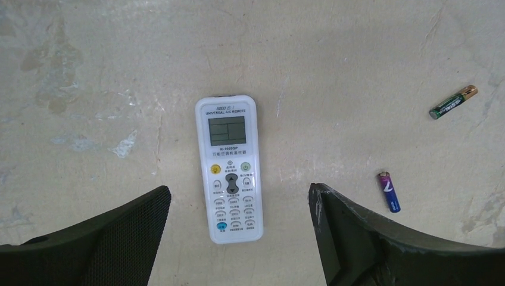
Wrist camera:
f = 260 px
If the image were flipped vertically, which would be further left, the white remote control or the bluish-purple battery at pixel (386, 184)?
Answer: the white remote control
Working left-to-right across the frame, which of the bluish-purple battery at pixel (386, 184) and the white remote control gets handled last, the white remote control or the bluish-purple battery at pixel (386, 184)?
Answer: the bluish-purple battery
